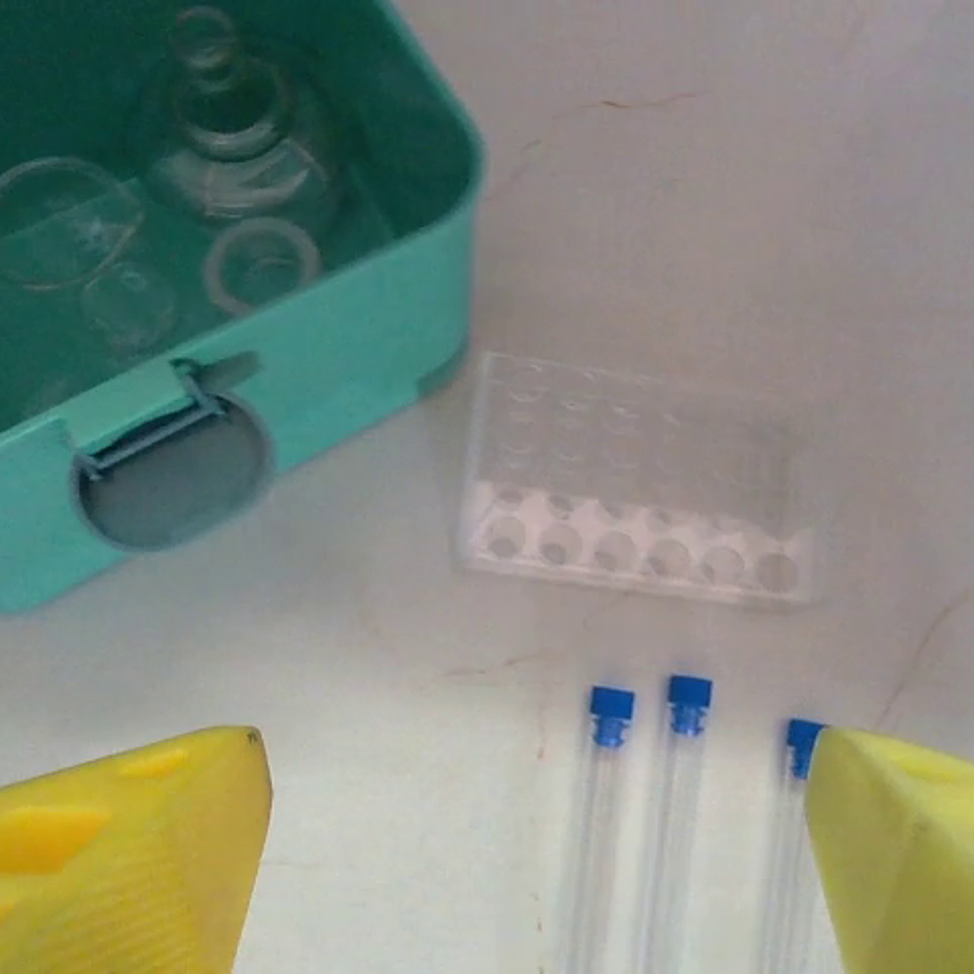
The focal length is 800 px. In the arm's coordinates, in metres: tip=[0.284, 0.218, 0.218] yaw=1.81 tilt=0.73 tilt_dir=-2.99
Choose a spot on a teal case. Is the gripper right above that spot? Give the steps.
Teal case: at (43, 461)
Going straight down, the gripper lands at: (494, 723)
Gap right in the image: about -0.113 m
Gap up in the image: about 0.064 m
Image right, in the arm's axes = (cos(yaw), sin(yaw)) = (cos(1.81), sin(1.81)) = (-0.237, 0.972)
Image up, in the arm's axes = (-sin(yaw), cos(yaw)) = (-0.972, -0.237)
Move = gap right * image right + gap up * image up = -0.113 * (-0.237, 0.972) + 0.064 * (-0.972, -0.237) = (-0.035, -0.125) m
Goal = tip + move = (0.284, 0.218) + (-0.035, -0.125) = (0.249, 0.093) m
Distance to move = sqrt((-0.035)^2 + (-0.125)^2) = 0.130 m
Lined up (within 0.02 m)? 0.130 >= 0.02, so no
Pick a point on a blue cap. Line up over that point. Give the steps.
Blue cap: at (688, 690)
Going straight down, the gripper lands at: (494, 723)
Gap right in the image: about 0.069 m
Gap up in the image: about 0.012 m
Image right, in the arm's axes = (cos(yaw), sin(yaw)) = (cos(1.81), sin(1.81)) = (-0.237, 0.972)
Image up, in the arm's axes = (-sin(yaw), cos(yaw)) = (-0.972, -0.237)
Move = gap right * image right + gap up * image up = 0.069 * (-0.237, 0.972) + 0.012 * (-0.972, -0.237) = (-0.028, 0.064) m
Goal = tip + move = (0.284, 0.218) + (-0.028, 0.064) = (0.256, 0.282) m
Distance to move = sqrt((-0.028)^2 + 0.064^2) = 0.070 m
Lined up to begin with (within 0.02 m)? 0.070 >= 0.02, so no
